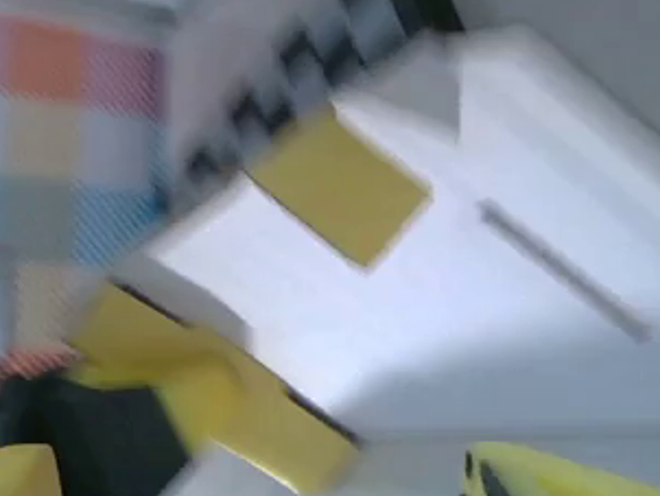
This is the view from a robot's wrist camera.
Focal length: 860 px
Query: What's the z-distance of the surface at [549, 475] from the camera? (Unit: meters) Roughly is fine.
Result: 0.09 m
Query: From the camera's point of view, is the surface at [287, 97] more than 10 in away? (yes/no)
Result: yes
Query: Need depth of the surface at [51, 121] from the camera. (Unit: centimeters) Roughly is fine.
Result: 89 cm
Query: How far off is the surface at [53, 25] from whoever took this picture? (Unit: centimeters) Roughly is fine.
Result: 90 cm
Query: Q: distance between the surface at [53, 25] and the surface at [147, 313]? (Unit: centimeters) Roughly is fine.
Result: 67 cm
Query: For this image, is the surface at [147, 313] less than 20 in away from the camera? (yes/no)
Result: yes
